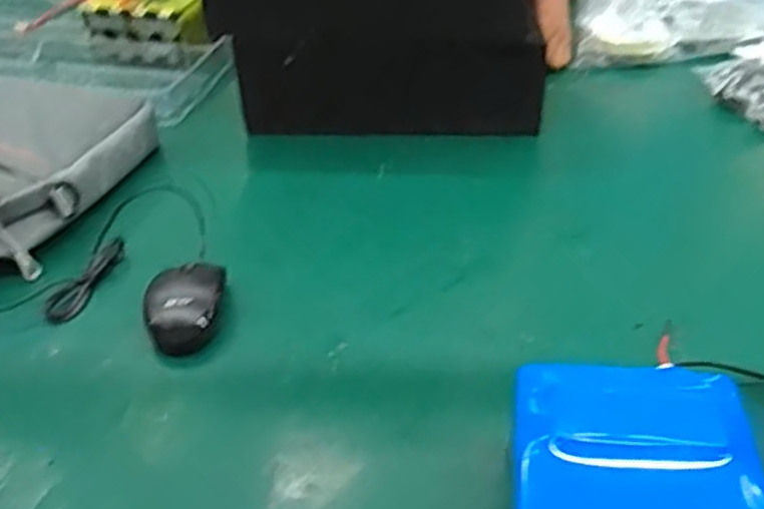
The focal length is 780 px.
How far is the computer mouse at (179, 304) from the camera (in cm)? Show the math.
Endpoints: (184, 264), (184, 358)
Real size: about 7.9 cm
Size in pixels = 358 - 264 = 94 px
Distance from the camera = focal length * real size / size in pixels = 780 * 7.9 / 94 = 65.6 cm
